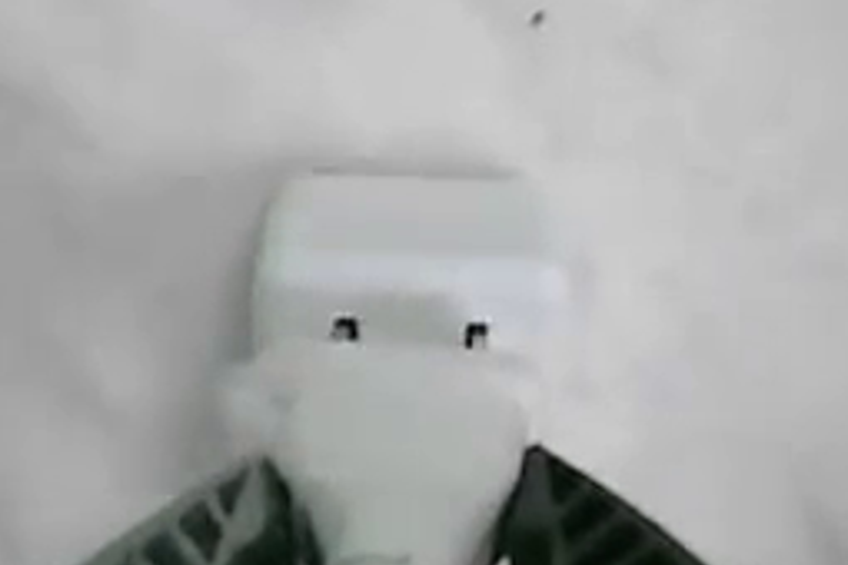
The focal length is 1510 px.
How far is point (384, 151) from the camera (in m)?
0.153
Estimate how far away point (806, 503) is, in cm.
17.4
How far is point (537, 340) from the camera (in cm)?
15.0
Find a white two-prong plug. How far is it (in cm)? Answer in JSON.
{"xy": [387, 413], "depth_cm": 12.9}
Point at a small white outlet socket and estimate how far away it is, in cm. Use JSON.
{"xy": [400, 237], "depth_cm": 15.0}
